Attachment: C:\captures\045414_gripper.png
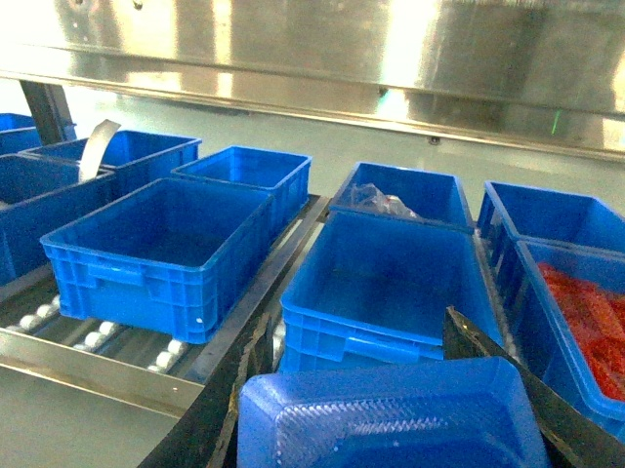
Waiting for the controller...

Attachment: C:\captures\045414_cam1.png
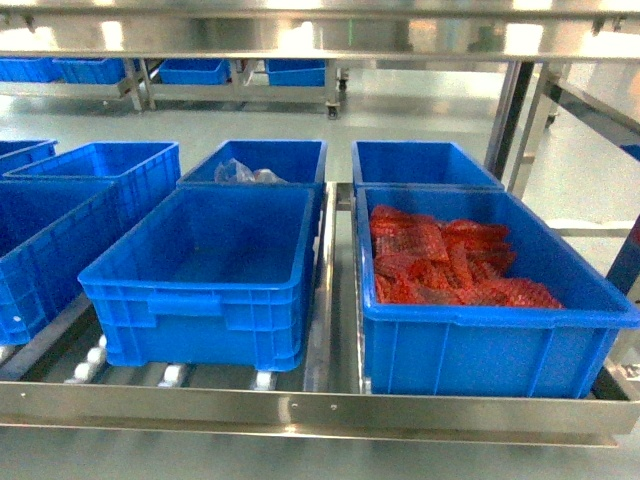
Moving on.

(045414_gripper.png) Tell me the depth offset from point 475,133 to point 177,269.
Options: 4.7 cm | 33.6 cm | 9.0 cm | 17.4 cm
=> 33.6 cm
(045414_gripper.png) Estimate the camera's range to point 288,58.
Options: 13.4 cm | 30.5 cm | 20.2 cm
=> 30.5 cm
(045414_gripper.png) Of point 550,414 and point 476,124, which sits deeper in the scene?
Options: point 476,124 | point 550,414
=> point 476,124
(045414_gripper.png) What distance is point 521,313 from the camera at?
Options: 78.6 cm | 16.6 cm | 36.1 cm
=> 78.6 cm
